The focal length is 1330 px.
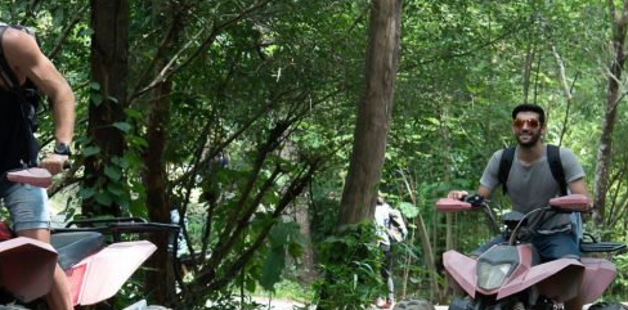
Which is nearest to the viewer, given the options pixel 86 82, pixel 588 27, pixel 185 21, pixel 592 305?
pixel 592 305

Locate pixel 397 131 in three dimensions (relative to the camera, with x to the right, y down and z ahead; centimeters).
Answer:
(114, -32, 1831)

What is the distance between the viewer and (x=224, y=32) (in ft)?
48.2

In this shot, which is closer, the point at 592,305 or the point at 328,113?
the point at 592,305

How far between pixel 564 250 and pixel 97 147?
3.60 meters

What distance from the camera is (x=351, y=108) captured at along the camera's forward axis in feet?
54.9

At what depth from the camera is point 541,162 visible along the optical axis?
30.5 ft

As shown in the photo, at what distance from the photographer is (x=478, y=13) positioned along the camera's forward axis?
18555 mm

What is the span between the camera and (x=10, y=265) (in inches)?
259

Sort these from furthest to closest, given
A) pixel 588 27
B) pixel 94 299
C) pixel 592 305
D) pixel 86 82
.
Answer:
pixel 588 27 → pixel 86 82 → pixel 592 305 → pixel 94 299

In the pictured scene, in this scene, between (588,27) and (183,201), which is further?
(588,27)

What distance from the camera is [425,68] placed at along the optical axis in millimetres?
17523

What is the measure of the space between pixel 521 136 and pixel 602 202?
2097 cm

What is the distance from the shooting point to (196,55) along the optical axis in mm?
14246

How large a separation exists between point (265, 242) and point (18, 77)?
27.4 ft

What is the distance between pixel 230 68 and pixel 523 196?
246 inches

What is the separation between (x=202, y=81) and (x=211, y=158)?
945mm

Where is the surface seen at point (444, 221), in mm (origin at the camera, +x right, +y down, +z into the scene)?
(3400, 1744, 34675)

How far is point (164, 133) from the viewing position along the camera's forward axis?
1506 cm

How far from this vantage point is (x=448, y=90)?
17893mm

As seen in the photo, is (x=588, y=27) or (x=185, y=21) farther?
(x=588, y=27)

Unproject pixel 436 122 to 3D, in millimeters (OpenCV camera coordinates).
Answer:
(1941, -507, 21103)

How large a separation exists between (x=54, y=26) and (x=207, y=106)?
2.70 metres
